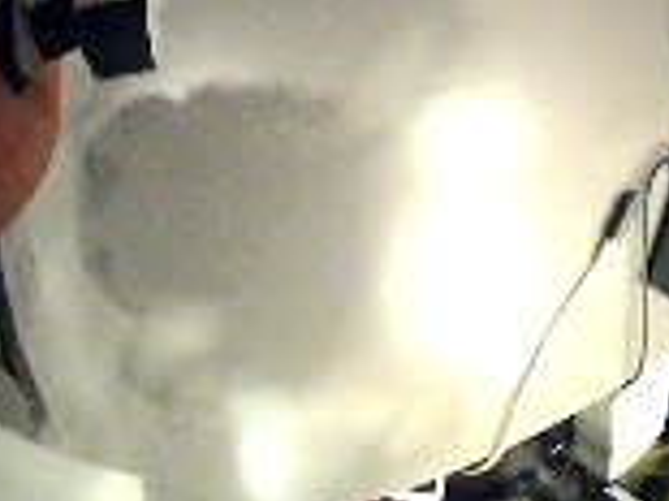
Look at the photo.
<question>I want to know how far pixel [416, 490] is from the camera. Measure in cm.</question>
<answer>80.7</answer>
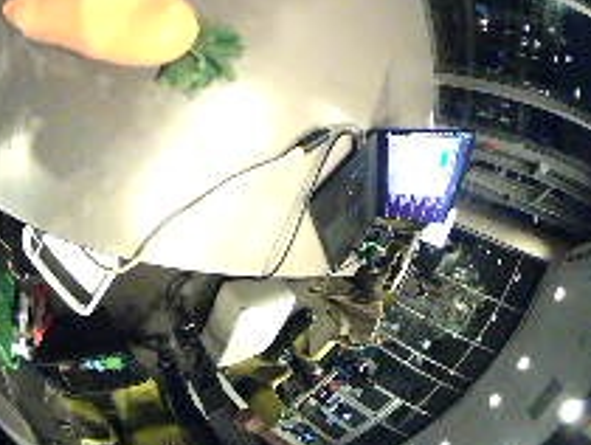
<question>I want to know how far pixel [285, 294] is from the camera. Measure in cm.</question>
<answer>143.1</answer>
